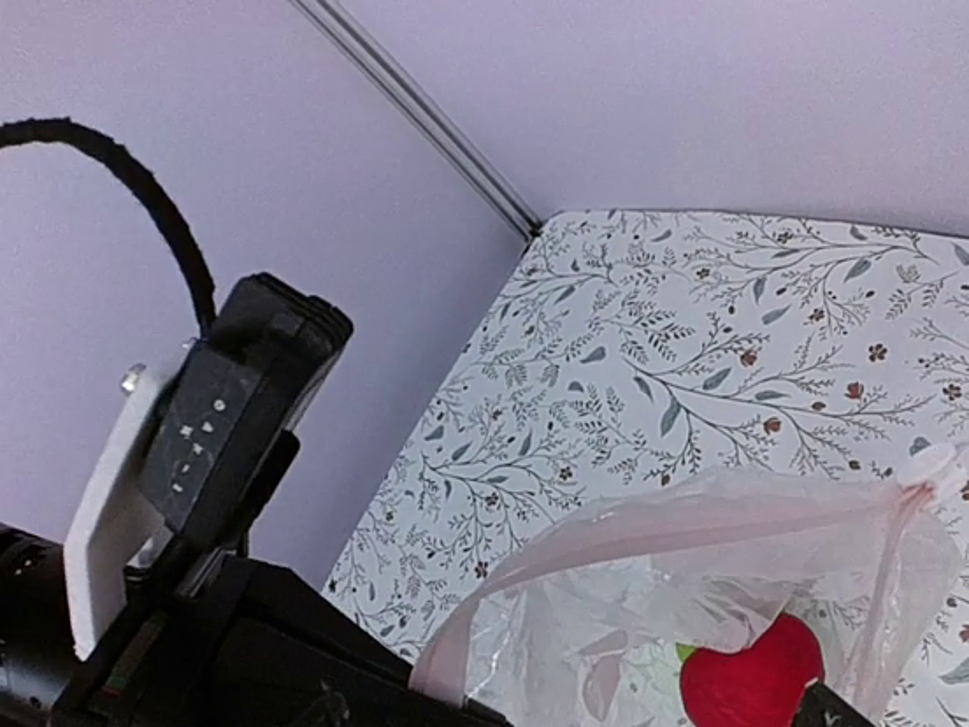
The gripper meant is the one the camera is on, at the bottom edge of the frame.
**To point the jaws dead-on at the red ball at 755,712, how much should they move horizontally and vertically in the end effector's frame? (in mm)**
Move 98 mm right and 166 mm down.

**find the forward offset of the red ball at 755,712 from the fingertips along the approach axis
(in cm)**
Estimated 12.0 cm.

